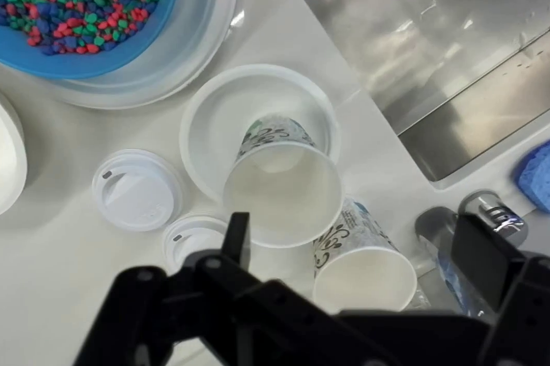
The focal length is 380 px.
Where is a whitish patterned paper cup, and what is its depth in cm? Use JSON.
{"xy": [365, 274], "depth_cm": 34.3}
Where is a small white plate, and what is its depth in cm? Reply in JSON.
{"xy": [254, 91], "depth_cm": 34.8}
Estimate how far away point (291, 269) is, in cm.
45.2
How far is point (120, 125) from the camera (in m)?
0.360
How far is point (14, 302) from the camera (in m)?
0.450
